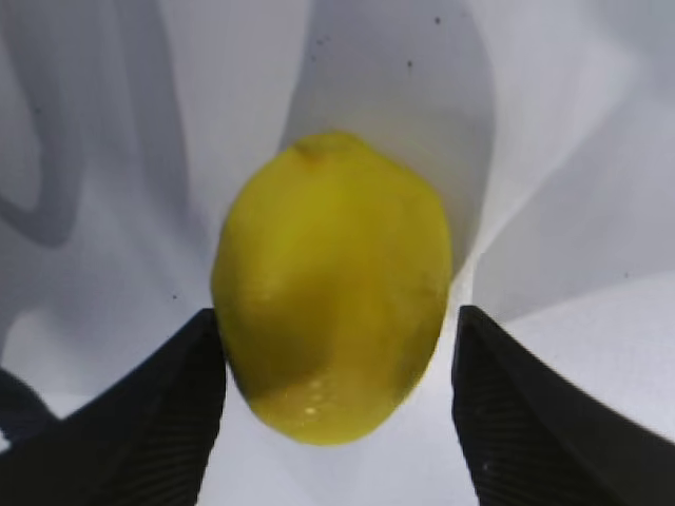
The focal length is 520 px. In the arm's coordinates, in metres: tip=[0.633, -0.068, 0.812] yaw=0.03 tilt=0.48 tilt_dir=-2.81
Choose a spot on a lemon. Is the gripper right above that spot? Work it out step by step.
Lemon: pixel (332, 332)
Spot straight below the gripper: (335, 342)
Error right in the picture ≈ 0.005 m
Error up in the picture ≈ 0.016 m
Picture right, in the arm's axes = (cos(yaw), sin(yaw)) = (cos(0.03), sin(0.03)) = (1.000, 0.030)
Picture up, in the arm's axes = (-sin(yaw), cos(yaw)) = (-0.030, 1.000)
Move = error right × picture right + error up × picture up = 0.005 × (1.000, 0.030) + 0.016 × (-0.030, 1.000) = (0.005, 0.016) m
Goal = tip + move = (0.633, -0.068) + (0.005, 0.016) = (0.638, -0.052) m
Length of the move = √(0.005² + 0.016²) = 0.017 m
Lined up (within 0.02 m)? 0.017 < 0.02, so yes
